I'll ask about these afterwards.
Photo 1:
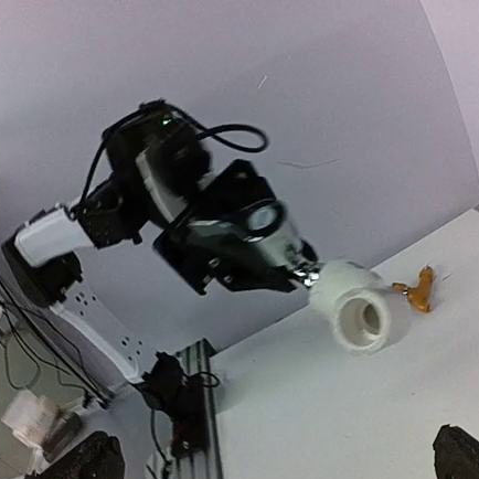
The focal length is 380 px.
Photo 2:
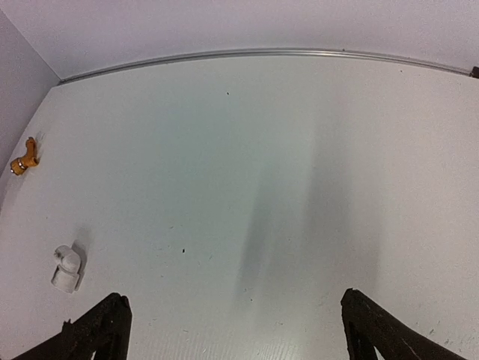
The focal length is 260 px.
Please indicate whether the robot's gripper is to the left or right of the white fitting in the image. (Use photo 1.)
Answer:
Left.
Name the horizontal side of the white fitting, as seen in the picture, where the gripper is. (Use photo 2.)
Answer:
Right.
